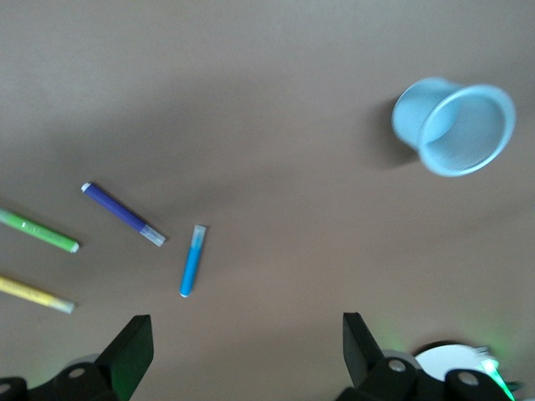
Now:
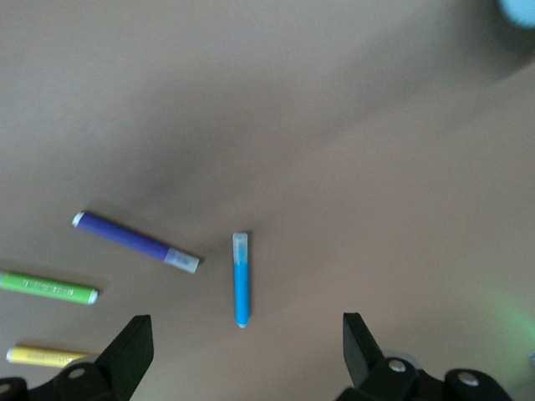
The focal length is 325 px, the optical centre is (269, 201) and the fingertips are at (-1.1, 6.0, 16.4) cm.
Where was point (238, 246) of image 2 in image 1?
[196, 235]
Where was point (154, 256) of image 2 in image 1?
[133, 227]
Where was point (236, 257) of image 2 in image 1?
[193, 243]
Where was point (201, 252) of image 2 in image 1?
[169, 233]
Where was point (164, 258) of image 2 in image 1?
[140, 230]
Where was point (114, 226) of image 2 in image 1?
[111, 199]
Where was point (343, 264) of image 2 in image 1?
[269, 265]
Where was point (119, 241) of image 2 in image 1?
[112, 210]
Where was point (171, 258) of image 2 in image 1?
[145, 232]
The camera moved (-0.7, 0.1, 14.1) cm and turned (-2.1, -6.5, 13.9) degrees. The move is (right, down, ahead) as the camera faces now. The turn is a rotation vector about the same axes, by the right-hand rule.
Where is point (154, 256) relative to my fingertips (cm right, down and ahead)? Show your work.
Match in image 1: (133, 227)
Lens distortion: small
With the camera's turn undone = (133, 227) rotated by (2.1, 6.5, -13.9) degrees = (183, 241)
Shift in x = 183 − 154 = 29 px
Pixels from centre = 183 − 269 = -86 px
Depth = (focal length × move right − pixels from centre × move ahead) / shift = (325 × (-0.7) − (-86) × 14.1) / 29 = (-227.5 − (-1212.6)) / 29 = 985.1 / 29 = 34.0 cm
Right of the camera = (x − centre x) × depth / focal length = (154 − 269) × 34.0 / 325 = -12.0 cm
Down from the camera = (y − centre y) × depth / focal length = (256 − 201) × 34.0 / 325 = 5.8 cm
Offset = (right, down, depth) − fingertips = (-12.0, 5.8, 34.0) − (-1.1, 6.0, 16.4) = (-10.9, -0.2, 17.6) cm
Is that point where the fingertips would close? no
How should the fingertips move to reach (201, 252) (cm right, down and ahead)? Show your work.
Match in image 1: (169, 233)
Lens distortion: small, but the point shifts too little to triangulate reliably
Depth ≈ 36.0 cm
Right of the camera = (x − centre x) × depth / focal length = (201 − 269) × 36.0 / 325 = -7.5 cm
Down from the camera = (y − centre y) × depth / focal length = (252 − 201) × 36.0 / 325 = 5.6 cm
Offset = (right, down, depth) − fingertips = (-7.5, 5.6, 36.0) − (-1.1, 6.0, 16.4) = (-6.4, -0.4, 19.6) cm
Is that point where the fingertips would close? no
